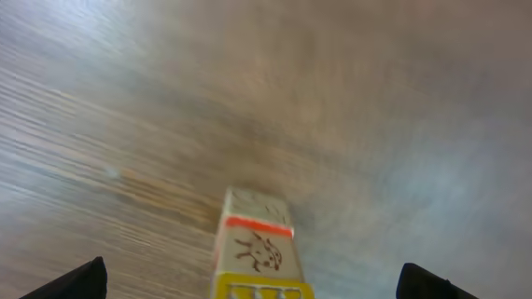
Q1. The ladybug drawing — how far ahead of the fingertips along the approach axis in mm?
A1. Roughly 19 millimetres.

